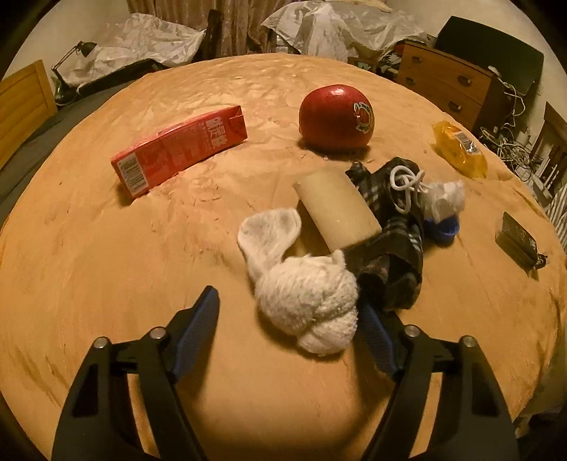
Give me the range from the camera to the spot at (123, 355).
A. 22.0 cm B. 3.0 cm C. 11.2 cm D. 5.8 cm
D
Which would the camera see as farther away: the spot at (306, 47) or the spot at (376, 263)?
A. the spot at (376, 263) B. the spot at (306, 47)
B
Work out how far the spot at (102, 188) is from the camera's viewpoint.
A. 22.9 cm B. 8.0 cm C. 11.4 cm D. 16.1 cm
D
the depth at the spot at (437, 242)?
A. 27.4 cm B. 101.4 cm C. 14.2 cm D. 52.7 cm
C
